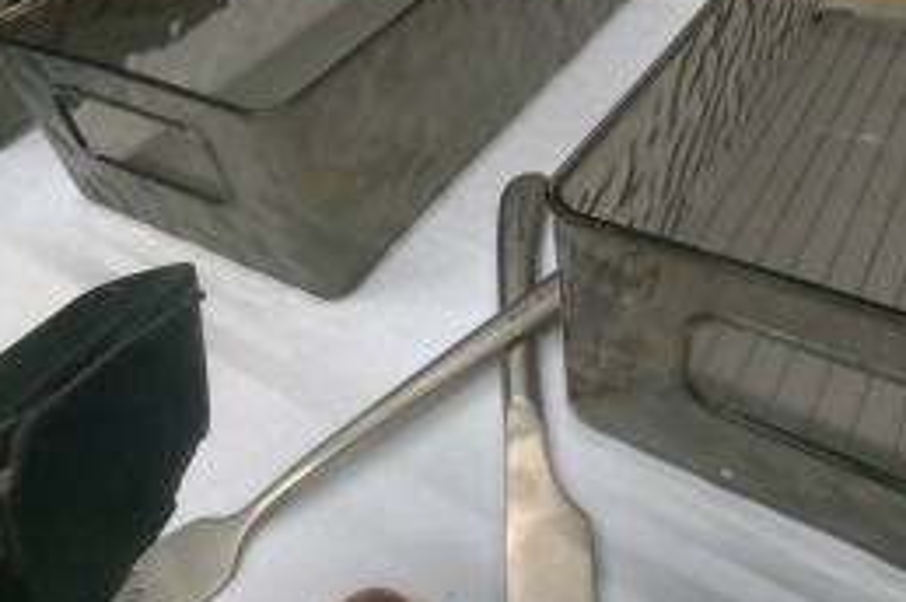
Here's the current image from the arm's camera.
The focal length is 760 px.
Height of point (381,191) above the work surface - 3 cm.
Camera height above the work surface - 18 cm.
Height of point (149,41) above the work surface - 4 cm.
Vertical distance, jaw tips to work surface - 10 cm.
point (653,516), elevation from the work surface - 0 cm.
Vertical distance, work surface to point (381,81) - 6 cm.
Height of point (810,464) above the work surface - 3 cm.
